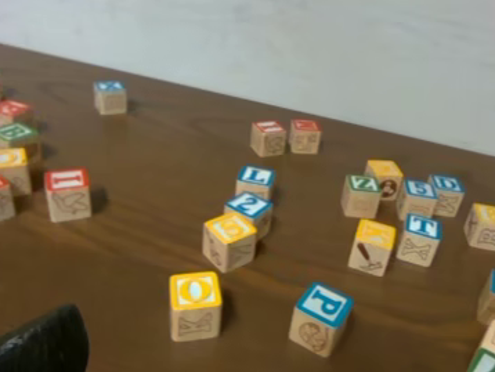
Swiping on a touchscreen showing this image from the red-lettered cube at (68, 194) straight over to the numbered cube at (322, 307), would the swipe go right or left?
Right
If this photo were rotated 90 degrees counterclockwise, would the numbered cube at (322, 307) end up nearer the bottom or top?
Top
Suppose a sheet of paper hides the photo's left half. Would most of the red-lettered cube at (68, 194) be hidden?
Yes
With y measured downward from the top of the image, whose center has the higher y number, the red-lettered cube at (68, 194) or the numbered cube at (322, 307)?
The numbered cube
